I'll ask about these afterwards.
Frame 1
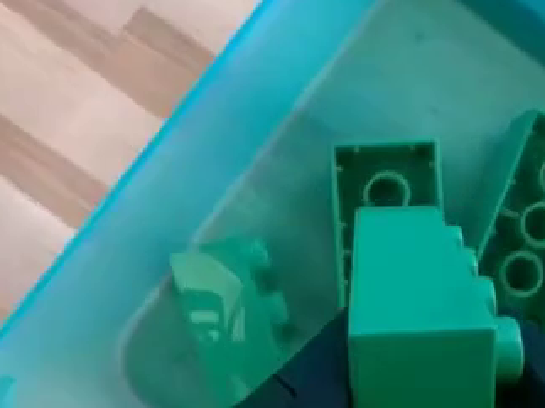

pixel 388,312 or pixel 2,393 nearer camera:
Pixel 388,312.
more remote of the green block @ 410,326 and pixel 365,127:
Pixel 365,127.
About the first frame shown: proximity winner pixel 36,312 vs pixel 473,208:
Pixel 36,312.
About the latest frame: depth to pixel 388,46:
18 cm.
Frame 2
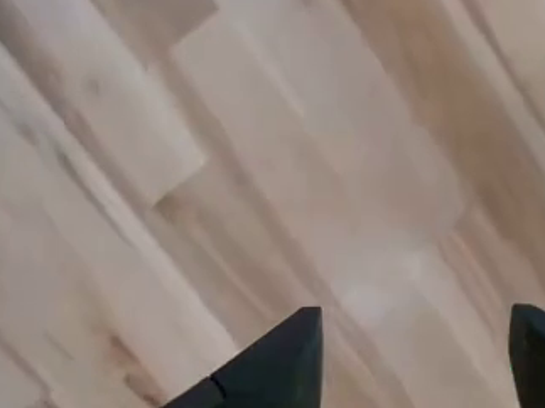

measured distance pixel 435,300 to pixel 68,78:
19 cm.
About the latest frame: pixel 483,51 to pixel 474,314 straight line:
12 cm.
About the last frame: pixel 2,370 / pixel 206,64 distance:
18 cm.
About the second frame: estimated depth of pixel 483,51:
23 cm.
